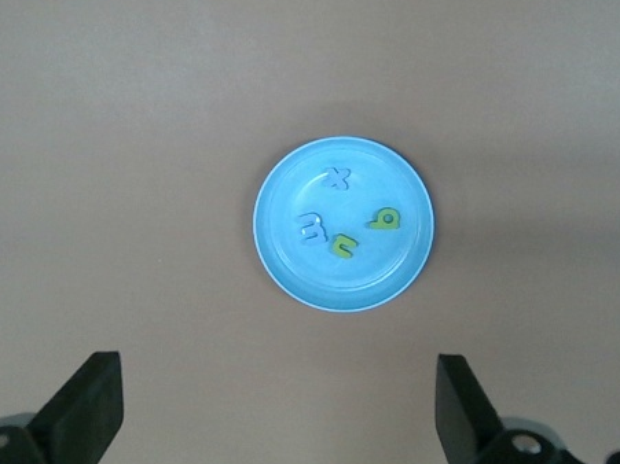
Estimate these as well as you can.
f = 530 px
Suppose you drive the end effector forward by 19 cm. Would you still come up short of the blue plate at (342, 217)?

yes

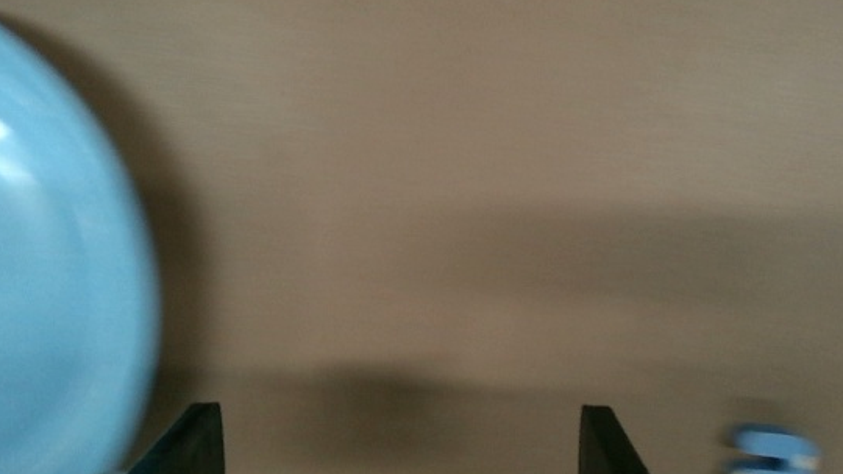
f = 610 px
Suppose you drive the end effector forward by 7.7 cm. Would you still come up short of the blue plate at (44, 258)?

no

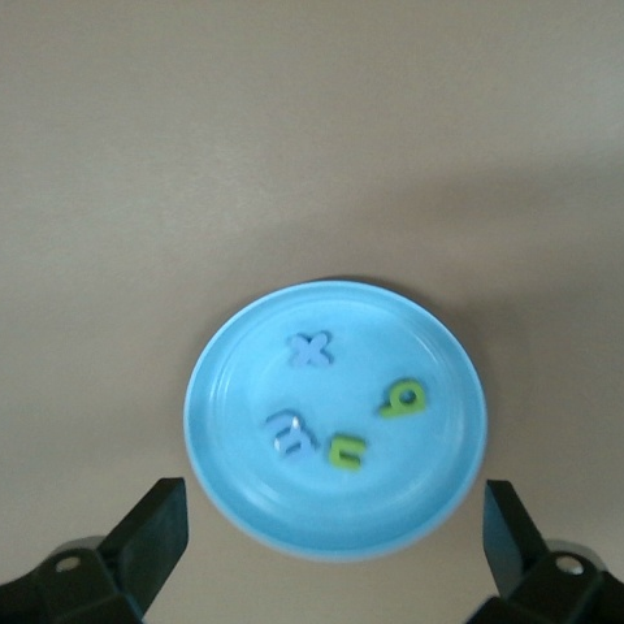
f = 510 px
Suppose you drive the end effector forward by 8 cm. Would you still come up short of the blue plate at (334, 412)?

yes

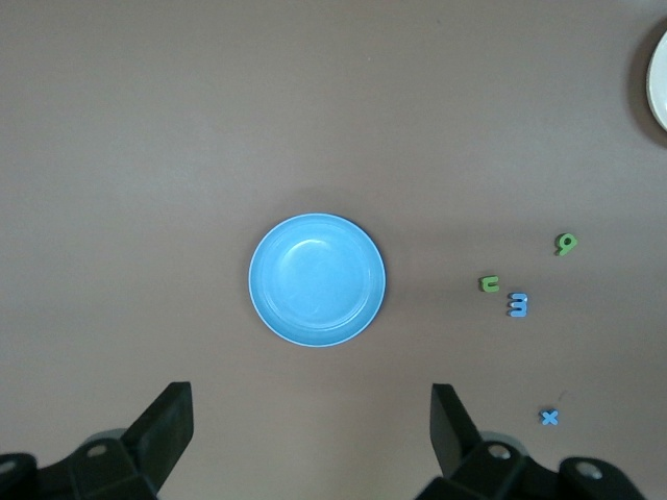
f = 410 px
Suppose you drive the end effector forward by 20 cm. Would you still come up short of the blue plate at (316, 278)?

yes

